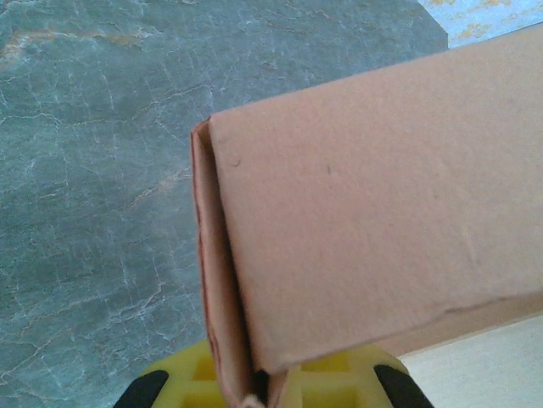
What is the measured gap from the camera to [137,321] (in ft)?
0.739

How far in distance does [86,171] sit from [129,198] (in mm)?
31

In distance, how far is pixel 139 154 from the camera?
22.8 centimetres

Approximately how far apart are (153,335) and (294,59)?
0.282 metres

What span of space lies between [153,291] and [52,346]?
0.214ft

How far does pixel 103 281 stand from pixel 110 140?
9.1 centimetres

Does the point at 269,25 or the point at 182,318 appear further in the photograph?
the point at 269,25

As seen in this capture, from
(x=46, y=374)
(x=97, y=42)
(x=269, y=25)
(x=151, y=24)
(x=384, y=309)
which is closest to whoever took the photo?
(x=384, y=309)

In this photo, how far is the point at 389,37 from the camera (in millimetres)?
476

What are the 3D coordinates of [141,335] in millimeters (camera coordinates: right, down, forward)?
(-86, 89, 227)

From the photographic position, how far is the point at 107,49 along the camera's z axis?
0.215 metres

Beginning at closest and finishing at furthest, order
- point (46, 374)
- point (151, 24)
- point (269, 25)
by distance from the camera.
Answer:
point (46, 374)
point (151, 24)
point (269, 25)

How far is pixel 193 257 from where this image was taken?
0.255 meters

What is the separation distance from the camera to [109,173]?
0.705ft

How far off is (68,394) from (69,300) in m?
0.056

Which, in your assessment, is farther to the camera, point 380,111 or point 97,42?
point 97,42

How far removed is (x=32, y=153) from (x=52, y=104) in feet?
0.103

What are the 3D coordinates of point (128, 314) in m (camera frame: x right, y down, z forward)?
(-0.093, 0.073, 0.221)

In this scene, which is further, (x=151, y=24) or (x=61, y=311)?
(x=151, y=24)

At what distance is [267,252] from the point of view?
0.053 m

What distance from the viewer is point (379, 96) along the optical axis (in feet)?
0.201

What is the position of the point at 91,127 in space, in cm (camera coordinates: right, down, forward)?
(-11.0, -4.9, 20.8)

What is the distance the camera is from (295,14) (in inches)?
13.34
